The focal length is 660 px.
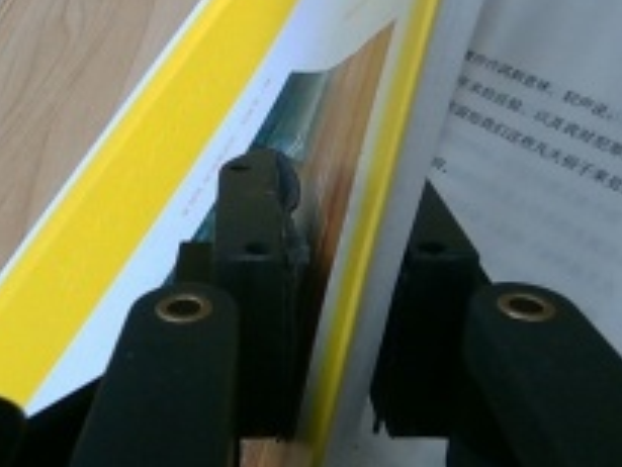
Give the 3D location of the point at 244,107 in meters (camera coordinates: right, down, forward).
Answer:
(-0.019, -0.036, 0.186)

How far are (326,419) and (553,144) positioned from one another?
9.7cm

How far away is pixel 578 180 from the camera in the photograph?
5.80 inches

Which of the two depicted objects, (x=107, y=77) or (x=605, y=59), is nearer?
(x=605, y=59)

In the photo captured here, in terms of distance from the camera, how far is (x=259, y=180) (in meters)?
0.106

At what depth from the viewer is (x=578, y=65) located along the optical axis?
156mm

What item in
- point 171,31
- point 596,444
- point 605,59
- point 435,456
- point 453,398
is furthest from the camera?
point 171,31

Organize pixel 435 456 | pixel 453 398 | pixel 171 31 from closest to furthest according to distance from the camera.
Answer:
pixel 453 398
pixel 435 456
pixel 171 31

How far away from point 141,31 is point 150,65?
15 millimetres

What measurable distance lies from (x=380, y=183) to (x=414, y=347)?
2.1cm

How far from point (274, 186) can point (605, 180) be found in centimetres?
8.1

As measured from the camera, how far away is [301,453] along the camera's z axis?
85mm

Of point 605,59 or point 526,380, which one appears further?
point 605,59

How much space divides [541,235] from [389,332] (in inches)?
2.90

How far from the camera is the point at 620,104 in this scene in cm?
15.0

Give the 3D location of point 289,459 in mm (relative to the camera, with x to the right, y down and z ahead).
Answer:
(-3, 29, 86)

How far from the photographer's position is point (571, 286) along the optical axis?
0.141m

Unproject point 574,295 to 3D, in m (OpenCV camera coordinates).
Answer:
(0.054, 0.013, 0.140)

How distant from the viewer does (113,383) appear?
64 millimetres

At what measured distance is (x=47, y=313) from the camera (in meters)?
0.179

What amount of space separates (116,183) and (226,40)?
0.051 meters

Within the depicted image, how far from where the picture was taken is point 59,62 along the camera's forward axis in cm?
21.7

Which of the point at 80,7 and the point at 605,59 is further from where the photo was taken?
the point at 80,7
